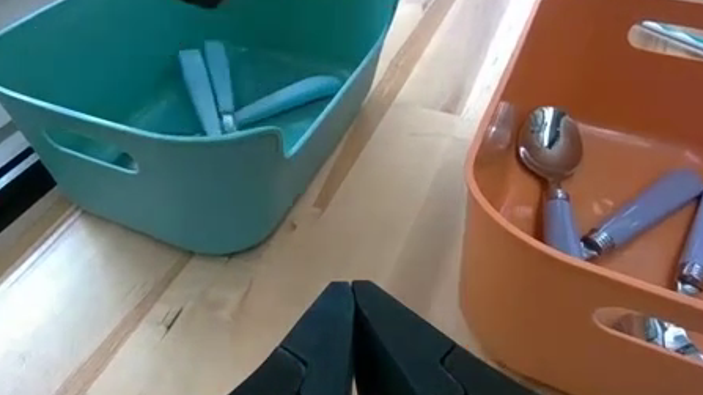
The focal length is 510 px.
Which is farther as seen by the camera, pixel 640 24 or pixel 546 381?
pixel 640 24

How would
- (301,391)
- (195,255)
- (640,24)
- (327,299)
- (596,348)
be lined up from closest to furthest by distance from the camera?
(301,391) → (327,299) → (596,348) → (195,255) → (640,24)

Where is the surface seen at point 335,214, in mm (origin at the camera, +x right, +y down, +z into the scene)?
(-8, 9, 260)

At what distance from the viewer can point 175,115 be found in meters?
0.306

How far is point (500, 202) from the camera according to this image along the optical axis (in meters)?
0.266

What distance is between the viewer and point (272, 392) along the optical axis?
0.193ft

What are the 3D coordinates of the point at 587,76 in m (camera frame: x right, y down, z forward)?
(0.131, -0.068, 0.299)

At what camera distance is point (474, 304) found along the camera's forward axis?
7.48 inches

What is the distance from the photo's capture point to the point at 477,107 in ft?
1.107

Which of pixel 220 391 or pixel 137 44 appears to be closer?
pixel 220 391

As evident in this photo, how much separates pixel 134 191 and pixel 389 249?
118 mm

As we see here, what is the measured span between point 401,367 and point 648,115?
0.287 metres

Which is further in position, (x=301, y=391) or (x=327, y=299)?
(x=327, y=299)

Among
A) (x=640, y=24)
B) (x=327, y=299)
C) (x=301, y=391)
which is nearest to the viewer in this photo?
(x=301, y=391)

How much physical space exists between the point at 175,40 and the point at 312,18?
0.090 meters

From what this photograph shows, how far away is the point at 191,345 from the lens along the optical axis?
20.0 cm

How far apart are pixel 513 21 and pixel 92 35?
322 mm

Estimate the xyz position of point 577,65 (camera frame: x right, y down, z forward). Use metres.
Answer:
(0.125, -0.073, 0.296)

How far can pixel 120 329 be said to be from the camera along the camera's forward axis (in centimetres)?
20.3

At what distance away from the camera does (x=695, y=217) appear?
26.1 cm

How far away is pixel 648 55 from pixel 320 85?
0.181m

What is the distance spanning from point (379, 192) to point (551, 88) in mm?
119

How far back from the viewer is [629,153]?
30.0 centimetres
